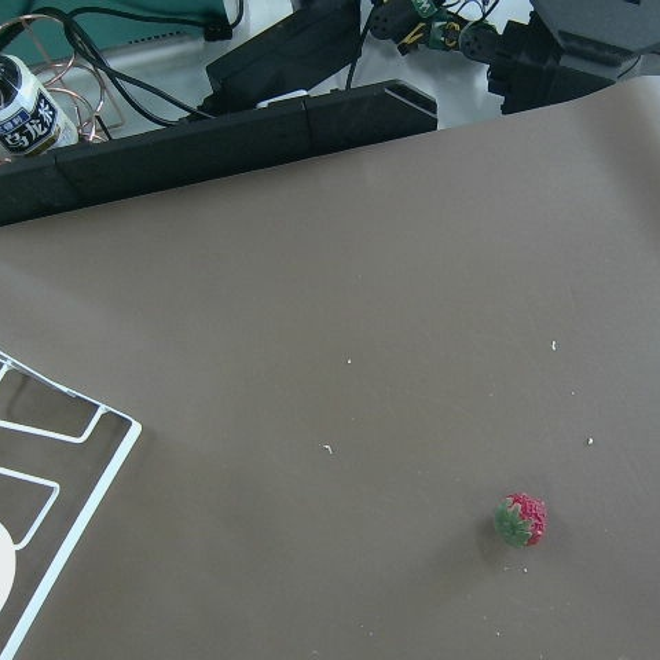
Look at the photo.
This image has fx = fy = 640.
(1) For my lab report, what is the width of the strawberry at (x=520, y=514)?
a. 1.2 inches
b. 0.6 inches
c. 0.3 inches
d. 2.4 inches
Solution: a.
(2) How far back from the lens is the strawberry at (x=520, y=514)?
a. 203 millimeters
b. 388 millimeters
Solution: b.
